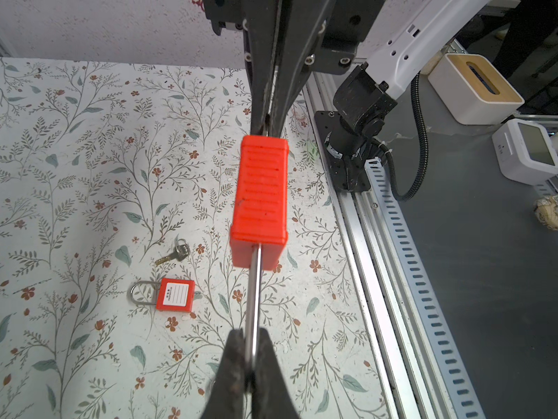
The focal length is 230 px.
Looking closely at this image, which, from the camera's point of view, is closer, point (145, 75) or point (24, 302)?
point (24, 302)

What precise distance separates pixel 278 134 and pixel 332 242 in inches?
12.76

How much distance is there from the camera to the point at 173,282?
1.020ft

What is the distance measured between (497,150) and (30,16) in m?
1.101

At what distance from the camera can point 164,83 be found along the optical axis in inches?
19.89

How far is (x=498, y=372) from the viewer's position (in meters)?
0.380

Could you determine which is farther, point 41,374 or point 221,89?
point 221,89

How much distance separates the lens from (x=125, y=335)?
0.286m

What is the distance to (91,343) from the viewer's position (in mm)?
273

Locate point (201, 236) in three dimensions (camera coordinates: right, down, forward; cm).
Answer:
(-12.9, 4.1, 36.9)

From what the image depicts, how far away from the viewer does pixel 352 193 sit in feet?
1.563

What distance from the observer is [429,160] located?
563mm

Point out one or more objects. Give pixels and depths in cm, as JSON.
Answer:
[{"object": "loose key", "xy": [173, 254], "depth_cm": 34.4}, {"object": "smaller red padlock", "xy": [175, 294], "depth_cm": 30.4}, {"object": "slotted rail", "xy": [404, 254], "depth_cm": 43.6}]

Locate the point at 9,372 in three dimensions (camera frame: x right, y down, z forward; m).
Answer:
(-0.322, 0.184, 0.240)

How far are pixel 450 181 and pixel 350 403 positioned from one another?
45.1cm

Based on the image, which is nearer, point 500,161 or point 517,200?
point 517,200

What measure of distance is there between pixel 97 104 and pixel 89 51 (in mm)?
219

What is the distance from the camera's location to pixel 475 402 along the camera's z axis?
1.160ft
